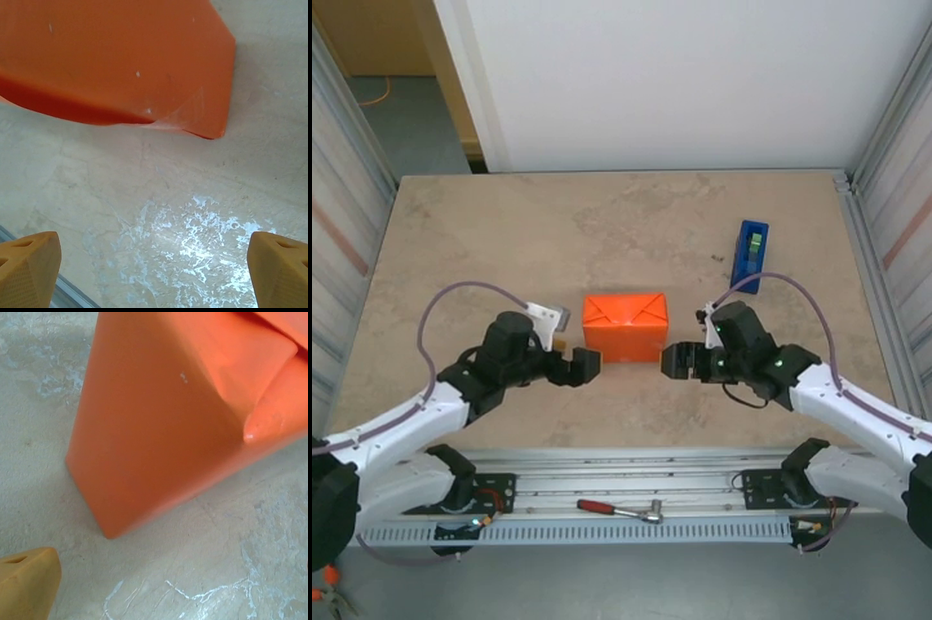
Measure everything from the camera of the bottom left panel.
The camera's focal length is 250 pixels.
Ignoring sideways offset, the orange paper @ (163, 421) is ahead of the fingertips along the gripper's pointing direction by 0.5cm.
